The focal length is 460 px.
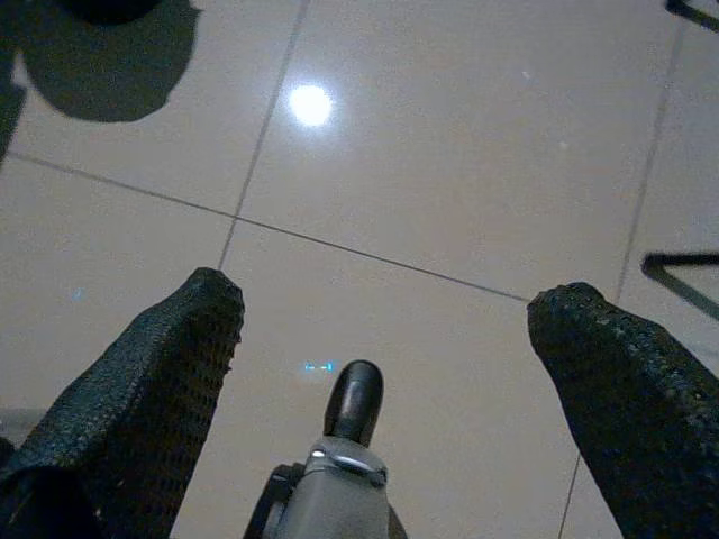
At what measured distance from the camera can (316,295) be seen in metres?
0.645

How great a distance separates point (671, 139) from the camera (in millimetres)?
688

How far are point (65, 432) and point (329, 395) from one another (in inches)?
23.37

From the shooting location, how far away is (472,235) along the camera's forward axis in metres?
0.662

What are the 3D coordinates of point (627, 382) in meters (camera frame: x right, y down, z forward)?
(0.042, 0.019, 0.070)

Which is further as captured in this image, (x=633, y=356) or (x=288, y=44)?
(x=288, y=44)

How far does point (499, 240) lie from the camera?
0.662 meters

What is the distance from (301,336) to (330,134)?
0.303m

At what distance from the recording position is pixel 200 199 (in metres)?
0.669

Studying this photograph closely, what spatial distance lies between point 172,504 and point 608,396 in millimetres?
74

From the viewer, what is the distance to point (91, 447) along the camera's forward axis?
56 millimetres

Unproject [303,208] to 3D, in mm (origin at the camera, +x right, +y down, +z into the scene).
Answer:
(-80, -81, 660)

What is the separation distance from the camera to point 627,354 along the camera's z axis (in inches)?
2.79

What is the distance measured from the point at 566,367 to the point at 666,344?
0.071 ft

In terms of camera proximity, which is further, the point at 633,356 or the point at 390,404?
the point at 390,404

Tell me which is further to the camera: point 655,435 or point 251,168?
point 251,168

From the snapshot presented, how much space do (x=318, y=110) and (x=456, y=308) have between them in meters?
0.360

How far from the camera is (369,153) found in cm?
67.5

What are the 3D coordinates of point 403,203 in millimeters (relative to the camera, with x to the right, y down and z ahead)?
(67, -88, 668)

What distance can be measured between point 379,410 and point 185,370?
58.8 centimetres

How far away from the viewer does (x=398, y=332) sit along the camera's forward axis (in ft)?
2.099
